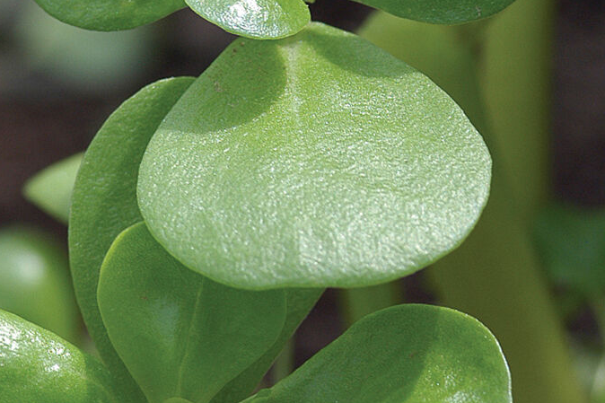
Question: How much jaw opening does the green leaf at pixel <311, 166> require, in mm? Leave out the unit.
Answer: 20

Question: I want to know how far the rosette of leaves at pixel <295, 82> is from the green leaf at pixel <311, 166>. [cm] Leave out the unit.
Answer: 0.9

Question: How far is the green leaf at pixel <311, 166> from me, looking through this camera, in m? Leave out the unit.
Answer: 0.085

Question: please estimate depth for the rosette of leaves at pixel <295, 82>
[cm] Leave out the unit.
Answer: 9.2

